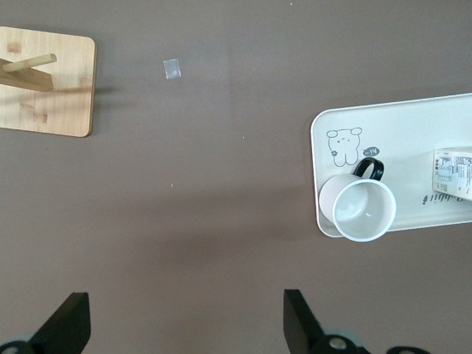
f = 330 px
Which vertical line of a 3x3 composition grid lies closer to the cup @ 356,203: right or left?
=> right
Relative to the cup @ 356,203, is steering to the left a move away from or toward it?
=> away from
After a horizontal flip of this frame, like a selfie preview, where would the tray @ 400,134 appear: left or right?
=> left
